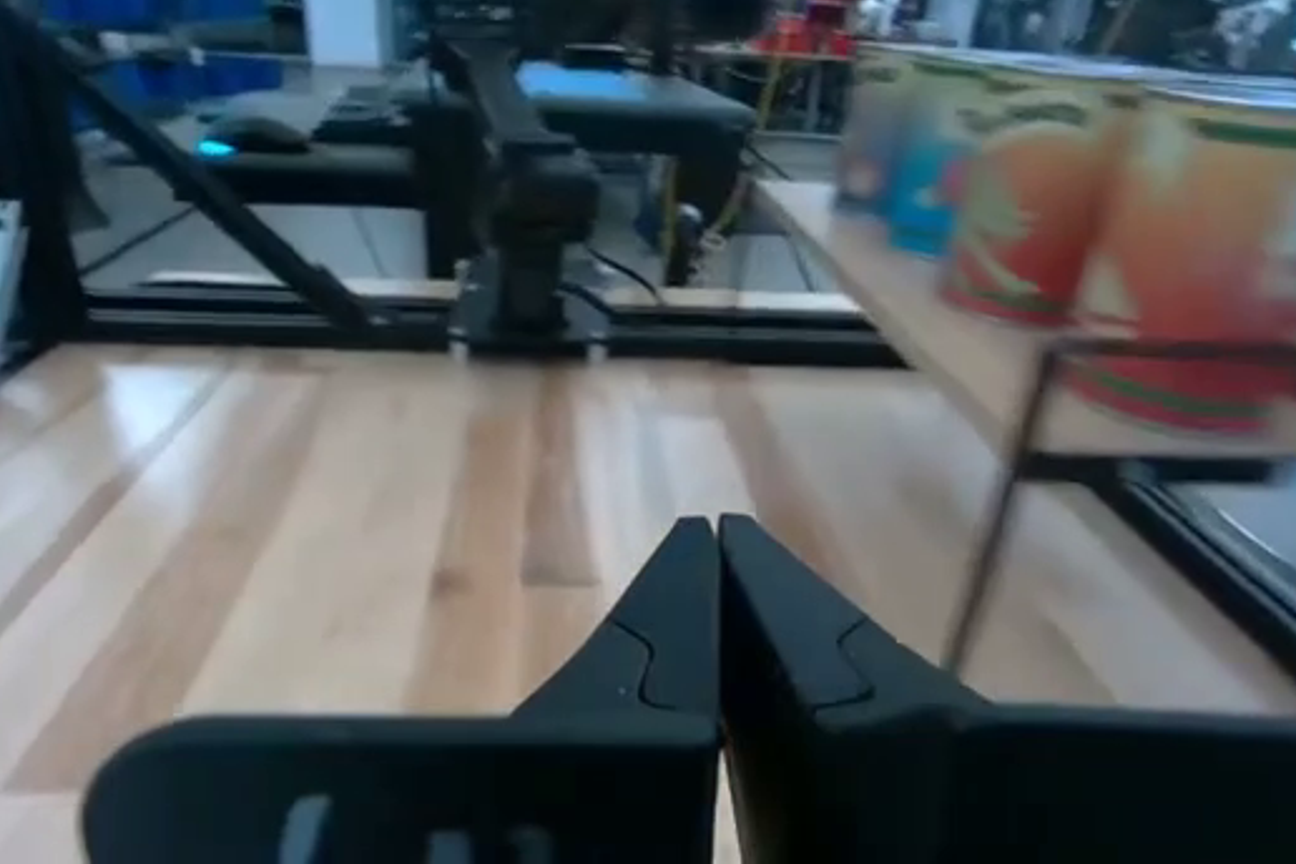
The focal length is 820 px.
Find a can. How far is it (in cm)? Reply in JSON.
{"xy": [1058, 114], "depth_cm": 30.8}
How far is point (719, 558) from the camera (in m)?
0.089
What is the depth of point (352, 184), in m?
1.004
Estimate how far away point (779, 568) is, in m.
0.086
